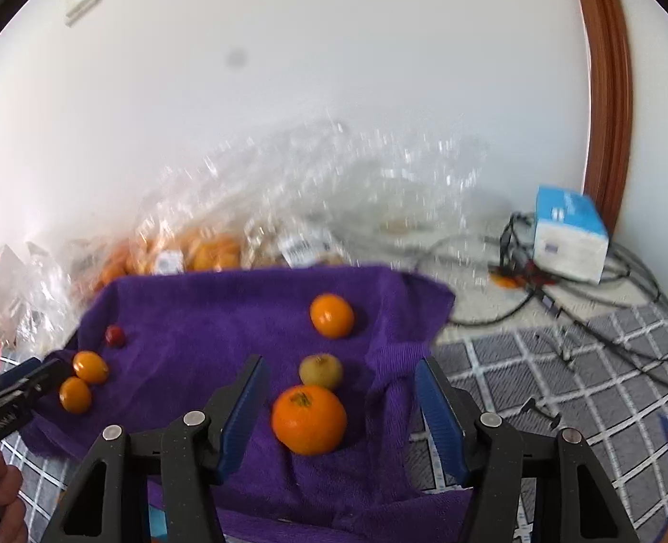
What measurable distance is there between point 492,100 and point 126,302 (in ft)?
1.728

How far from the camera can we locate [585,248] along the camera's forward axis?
0.221 meters

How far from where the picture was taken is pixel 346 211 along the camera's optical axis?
1.023ft

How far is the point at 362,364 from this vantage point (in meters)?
0.202

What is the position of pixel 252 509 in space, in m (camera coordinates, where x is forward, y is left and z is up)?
(0.122, 0.048, -0.134)

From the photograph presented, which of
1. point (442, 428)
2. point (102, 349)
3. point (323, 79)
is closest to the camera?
point (442, 428)

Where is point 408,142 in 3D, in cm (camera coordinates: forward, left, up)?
(27.3, -7.4, 13.2)

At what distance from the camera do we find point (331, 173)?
0.312 metres

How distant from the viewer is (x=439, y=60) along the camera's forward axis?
28.4 centimetres

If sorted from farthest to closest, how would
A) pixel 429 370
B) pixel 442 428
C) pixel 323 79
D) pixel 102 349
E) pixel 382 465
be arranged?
pixel 323 79, pixel 102 349, pixel 382 465, pixel 429 370, pixel 442 428

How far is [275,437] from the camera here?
0.160m

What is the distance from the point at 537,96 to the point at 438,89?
6.22 inches

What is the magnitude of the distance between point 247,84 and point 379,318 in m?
0.323

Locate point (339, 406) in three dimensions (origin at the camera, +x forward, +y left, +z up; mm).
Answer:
(149, -3, -74)

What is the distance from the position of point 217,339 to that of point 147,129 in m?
0.332

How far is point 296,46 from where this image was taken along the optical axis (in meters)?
0.283

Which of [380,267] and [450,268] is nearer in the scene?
[380,267]

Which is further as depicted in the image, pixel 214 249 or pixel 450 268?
pixel 214 249

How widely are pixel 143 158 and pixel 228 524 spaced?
18.10 inches

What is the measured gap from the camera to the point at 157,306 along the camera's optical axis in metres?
0.280

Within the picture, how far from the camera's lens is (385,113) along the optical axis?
329mm

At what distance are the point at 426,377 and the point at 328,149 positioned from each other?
292 millimetres
